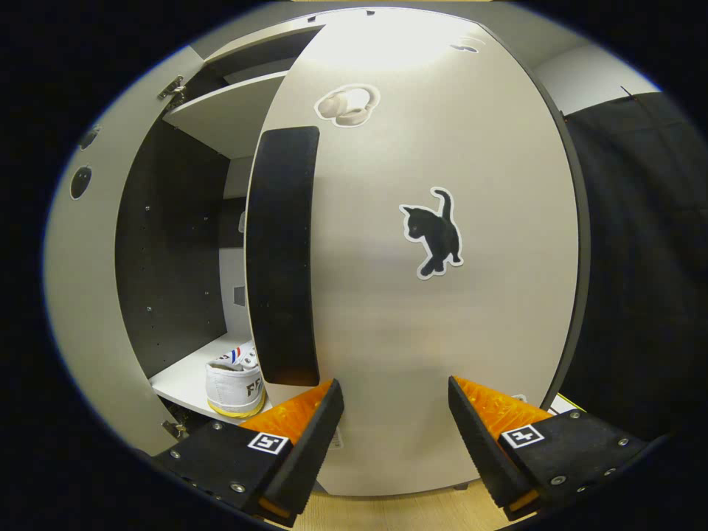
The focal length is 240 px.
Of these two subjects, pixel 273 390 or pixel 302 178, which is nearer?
pixel 302 178

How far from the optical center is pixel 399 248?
136 mm

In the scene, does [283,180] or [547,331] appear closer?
[283,180]

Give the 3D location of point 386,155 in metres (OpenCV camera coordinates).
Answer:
(0.018, -0.079, 0.132)

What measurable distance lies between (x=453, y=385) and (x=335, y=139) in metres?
0.193

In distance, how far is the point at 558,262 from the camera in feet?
0.422

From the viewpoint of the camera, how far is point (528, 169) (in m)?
0.126

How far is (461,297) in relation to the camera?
5.32 inches

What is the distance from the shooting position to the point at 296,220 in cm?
10.3

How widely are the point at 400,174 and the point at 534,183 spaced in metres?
0.104

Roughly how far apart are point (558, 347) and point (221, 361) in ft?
1.193

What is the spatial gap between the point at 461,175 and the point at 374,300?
0.351 ft

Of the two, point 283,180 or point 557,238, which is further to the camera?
point 557,238

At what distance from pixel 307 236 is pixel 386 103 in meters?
0.126

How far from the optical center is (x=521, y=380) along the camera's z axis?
0.136 meters

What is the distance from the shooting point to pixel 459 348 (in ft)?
0.450

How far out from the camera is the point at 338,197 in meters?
0.136

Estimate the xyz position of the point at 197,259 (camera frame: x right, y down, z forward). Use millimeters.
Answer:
(-333, -17, 415)

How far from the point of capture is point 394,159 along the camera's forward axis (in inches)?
5.21

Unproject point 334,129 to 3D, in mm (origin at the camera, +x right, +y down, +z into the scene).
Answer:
(-17, -103, 133)

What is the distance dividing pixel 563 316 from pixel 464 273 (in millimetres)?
109
